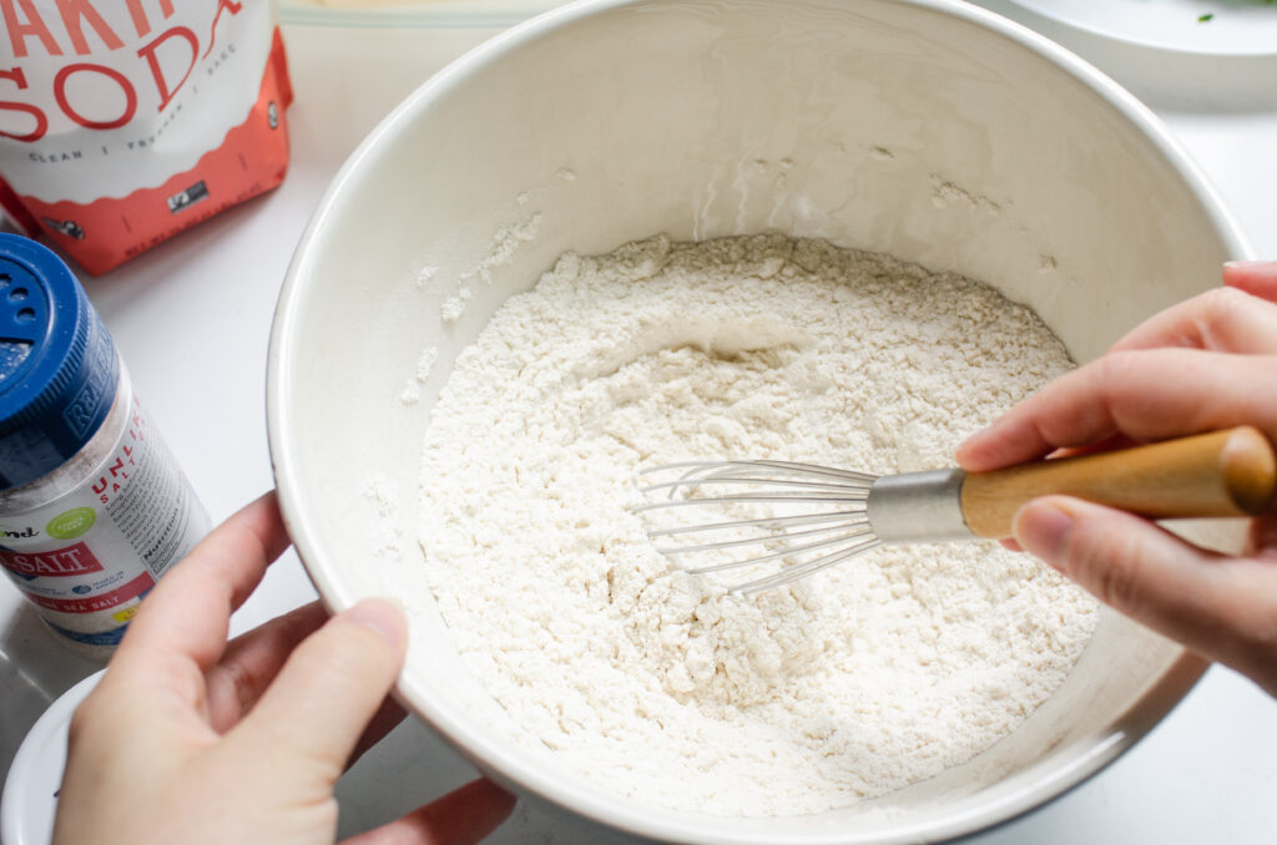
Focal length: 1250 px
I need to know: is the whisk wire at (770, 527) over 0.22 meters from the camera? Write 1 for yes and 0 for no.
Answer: 1
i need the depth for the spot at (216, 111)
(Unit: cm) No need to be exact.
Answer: about 40 centimeters
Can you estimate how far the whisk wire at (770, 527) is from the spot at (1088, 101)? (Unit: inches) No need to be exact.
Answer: about 6 inches
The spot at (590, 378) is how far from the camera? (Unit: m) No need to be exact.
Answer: about 0.40 meters
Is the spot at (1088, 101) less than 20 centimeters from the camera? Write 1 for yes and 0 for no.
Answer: 0
